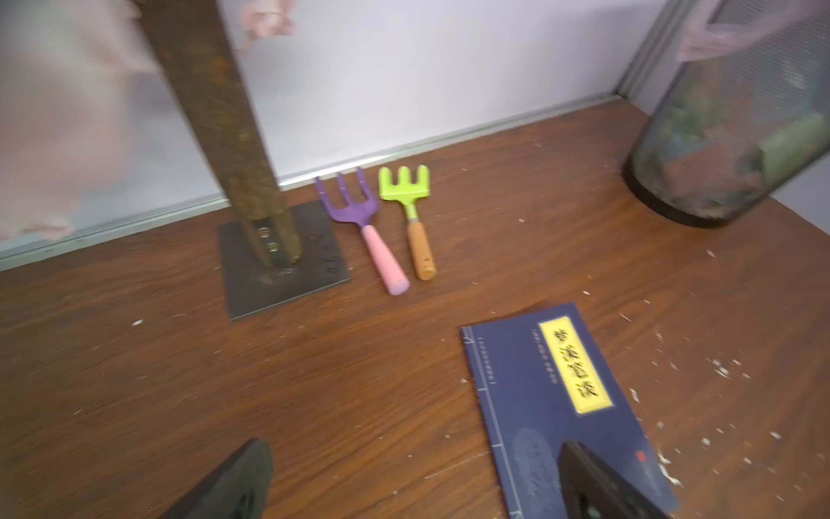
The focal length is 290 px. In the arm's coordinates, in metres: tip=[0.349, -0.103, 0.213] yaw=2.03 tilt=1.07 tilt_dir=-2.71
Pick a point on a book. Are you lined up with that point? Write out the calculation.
Book: at (538, 395)
Spot straight below the gripper: (406, 474)
Offset right in the picture ~ 0.134 m
Offset up in the picture ~ 0.062 m
Picture right, in the arm's axes = (cos(yaw), sin(yaw)) = (cos(2.03), sin(2.03)) = (-0.443, 0.896)
Picture up, in the arm's axes = (-sin(yaw), cos(yaw)) = (-0.896, -0.443)
Move = offset right * picture right + offset up * picture up = 0.134 * (-0.443, 0.896) + 0.062 * (-0.896, -0.443) = (-0.115, 0.093) m
Goal = tip + move = (0.349, -0.103) + (-0.115, 0.093) = (0.234, -0.010) m
Length of the move = sqrt((-0.115)**2 + 0.093**2) = 0.148 m
Lined up (within 0.02 m)? 0.148 >= 0.02, so no
